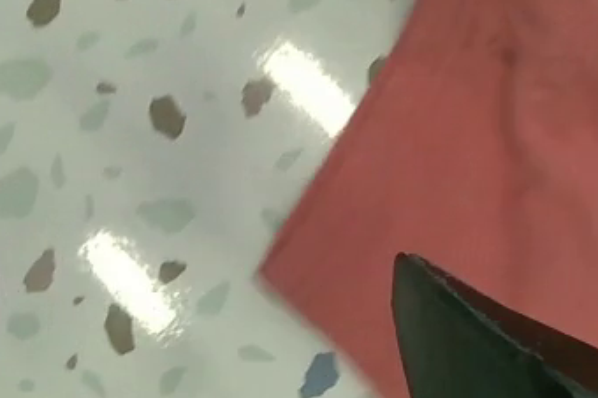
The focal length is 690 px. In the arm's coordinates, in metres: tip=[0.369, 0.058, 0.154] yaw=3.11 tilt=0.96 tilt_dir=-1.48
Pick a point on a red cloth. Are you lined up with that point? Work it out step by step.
Red cloth: pixel (561, 134)
Where the gripper would land if it went straight down: (259, 252)
Offset right in the image ≈ 0.119 m
Offset up in the image ≈ 0.046 m
Image right, in the arm's axes = (cos(yaw), sin(yaw)) = (cos(3.11), sin(3.11)) = (-1.000, 0.032)
Image up, in the arm's axes = (-sin(yaw), cos(yaw)) = (-0.032, -1.000)
Move = offset right · image right + offset up · image up = 0.119 · (-1.000, 0.032) + 0.046 · (-0.032, -1.000) = (-0.120, -0.042) m
New position = tip + move = (0.369, 0.058) + (-0.120, -0.042) = (0.249, 0.016) m
Length of the move = √((-0.120)² + (-0.042)²) = 0.127 m
Lined up (within 0.02 m)? 0.127 ≥ 0.02, so no
